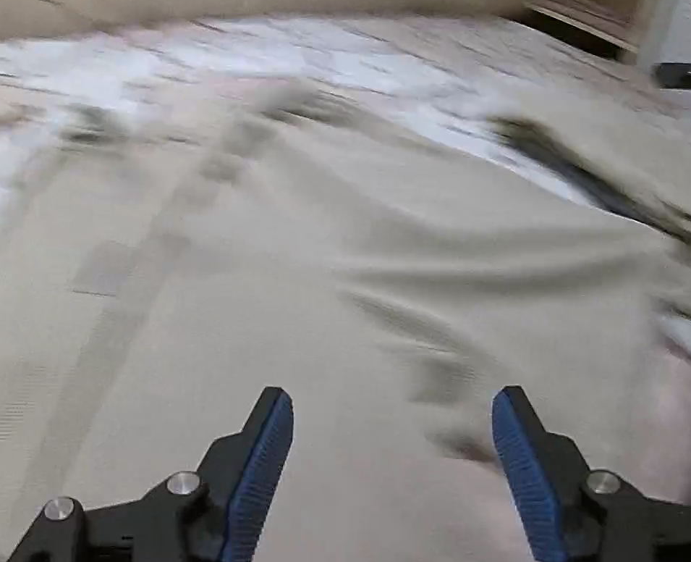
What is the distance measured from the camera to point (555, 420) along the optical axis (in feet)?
0.74

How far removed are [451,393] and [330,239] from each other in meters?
0.15

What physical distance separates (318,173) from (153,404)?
259mm

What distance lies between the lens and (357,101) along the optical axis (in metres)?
0.57

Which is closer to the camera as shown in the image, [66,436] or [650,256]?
[66,436]

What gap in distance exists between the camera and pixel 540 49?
1018 millimetres

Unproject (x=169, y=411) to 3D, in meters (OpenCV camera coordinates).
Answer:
(-0.095, 0.069, 0.217)

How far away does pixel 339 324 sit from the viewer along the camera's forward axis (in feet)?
0.86

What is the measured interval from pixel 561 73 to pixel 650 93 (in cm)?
28.5

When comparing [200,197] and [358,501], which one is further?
[200,197]

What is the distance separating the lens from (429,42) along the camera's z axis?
0.89 meters

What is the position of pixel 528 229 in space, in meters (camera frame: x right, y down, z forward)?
(0.159, -0.046, 0.363)

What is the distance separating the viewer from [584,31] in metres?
1.15

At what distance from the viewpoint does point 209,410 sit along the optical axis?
8.71 inches

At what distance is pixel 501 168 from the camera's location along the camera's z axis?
0.44 meters

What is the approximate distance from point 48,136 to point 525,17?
4.974 feet

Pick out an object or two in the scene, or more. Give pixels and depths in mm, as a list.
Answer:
- garment (365, 295): 276 mm
- bed (322, 48): 749 mm

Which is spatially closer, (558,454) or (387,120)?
(558,454)
